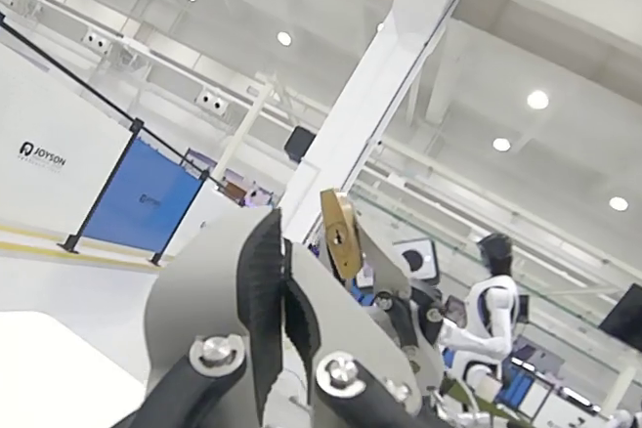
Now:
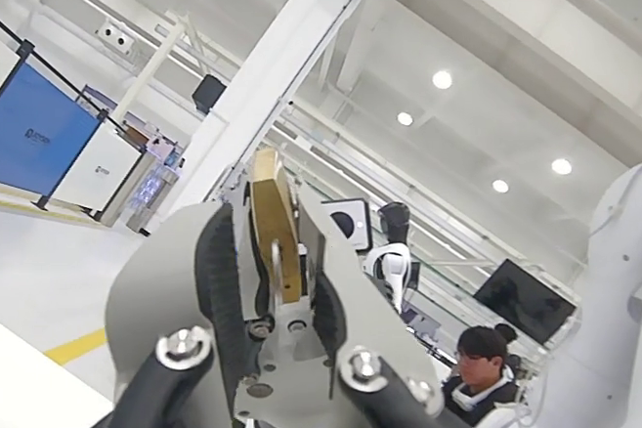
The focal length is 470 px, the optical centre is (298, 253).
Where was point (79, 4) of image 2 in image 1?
[179, 77]
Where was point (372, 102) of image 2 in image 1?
[465, 131]
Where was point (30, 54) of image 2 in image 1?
[140, 129]
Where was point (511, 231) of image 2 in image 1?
[637, 252]
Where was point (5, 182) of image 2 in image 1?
[124, 243]
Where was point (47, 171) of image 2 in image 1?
[159, 230]
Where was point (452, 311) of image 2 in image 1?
[577, 344]
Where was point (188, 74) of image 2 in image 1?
[279, 128]
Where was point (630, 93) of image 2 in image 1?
out of view
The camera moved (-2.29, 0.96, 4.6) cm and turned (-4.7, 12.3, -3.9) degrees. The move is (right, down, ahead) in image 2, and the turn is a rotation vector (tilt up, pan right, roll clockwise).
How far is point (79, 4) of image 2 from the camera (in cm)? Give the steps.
Same point in image 1: (179, 77)
Lens distortion: too large to triangulate
Depth by eye ≈ 554.1 cm
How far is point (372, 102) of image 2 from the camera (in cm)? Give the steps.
Same point in image 1: (465, 131)
Lens distortion: small
Without the rotation = (465, 131) rotated by (4.7, -12.3, 3.9) degrees = (369, 104)
Disparity in x = 369 - 372 = -3 px, too small to triangulate
Depth by eye ≈ 580.5 cm
